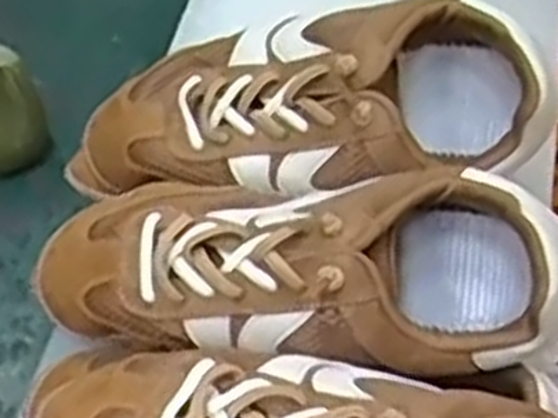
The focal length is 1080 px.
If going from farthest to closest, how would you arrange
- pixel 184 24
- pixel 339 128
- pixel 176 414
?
pixel 184 24 > pixel 339 128 > pixel 176 414

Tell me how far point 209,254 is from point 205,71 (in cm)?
12.2

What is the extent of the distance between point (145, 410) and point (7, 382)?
0.186 meters

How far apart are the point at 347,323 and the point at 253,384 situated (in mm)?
46

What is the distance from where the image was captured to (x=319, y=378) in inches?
16.55

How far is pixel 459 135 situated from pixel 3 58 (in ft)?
0.857

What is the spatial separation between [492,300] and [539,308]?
6.5cm

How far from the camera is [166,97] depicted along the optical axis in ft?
1.746

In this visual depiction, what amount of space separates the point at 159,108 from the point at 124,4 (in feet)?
0.843

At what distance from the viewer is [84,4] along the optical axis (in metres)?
0.772

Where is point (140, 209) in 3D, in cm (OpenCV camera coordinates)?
(-6.1, 0.0, 47.4)

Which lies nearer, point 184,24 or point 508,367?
point 508,367

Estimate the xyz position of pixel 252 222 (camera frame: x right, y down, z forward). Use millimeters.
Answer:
(-12, 6, 469)

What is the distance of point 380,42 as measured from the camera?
508 mm

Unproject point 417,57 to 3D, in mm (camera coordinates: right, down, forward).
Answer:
(72, -79, 560)

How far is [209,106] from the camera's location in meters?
0.524

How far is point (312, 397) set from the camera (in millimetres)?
404

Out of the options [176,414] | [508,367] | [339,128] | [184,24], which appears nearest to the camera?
[176,414]

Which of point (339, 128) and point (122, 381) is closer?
point (122, 381)

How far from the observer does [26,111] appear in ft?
2.065

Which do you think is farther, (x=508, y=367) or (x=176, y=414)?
(x=508, y=367)

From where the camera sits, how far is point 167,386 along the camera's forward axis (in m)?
0.413

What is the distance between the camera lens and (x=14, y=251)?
24.73 inches
